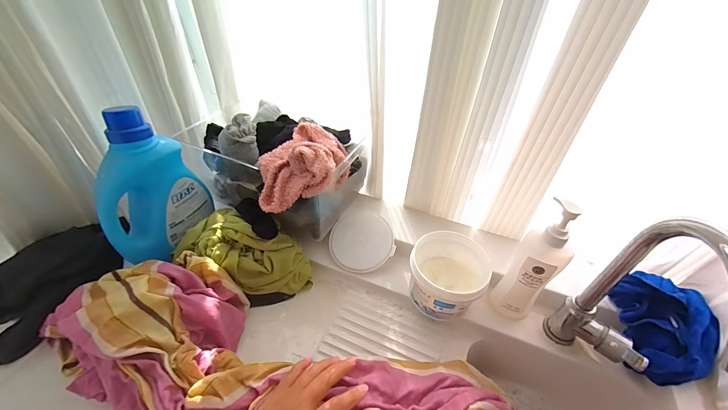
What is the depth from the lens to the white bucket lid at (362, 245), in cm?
60.5
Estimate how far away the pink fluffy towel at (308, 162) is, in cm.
51.7
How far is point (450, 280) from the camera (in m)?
0.476
